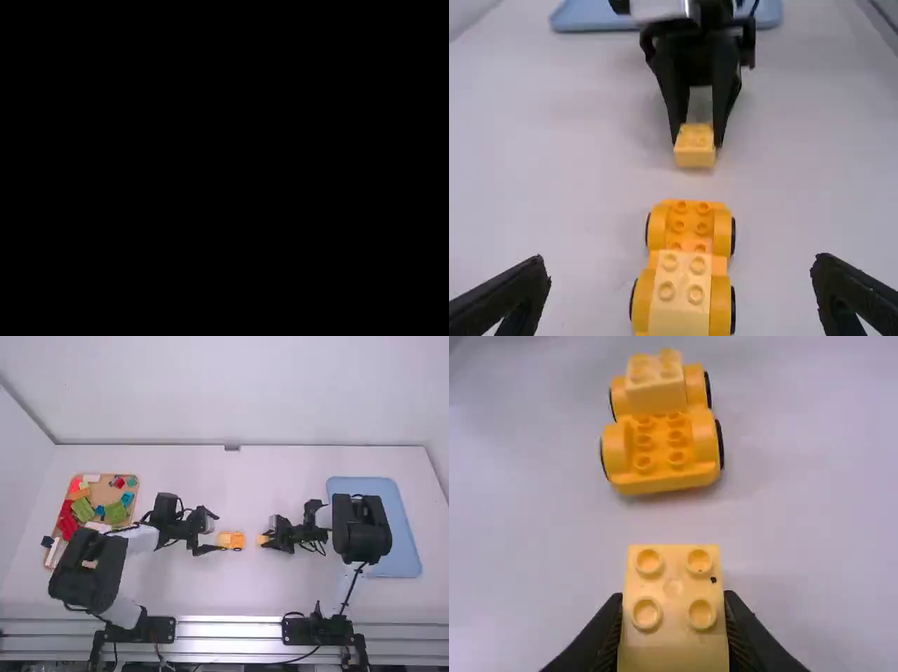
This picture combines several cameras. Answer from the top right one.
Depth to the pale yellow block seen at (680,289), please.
Roughly 15cm
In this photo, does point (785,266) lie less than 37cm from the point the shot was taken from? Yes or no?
Yes
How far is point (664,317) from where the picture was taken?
Roughly 14cm
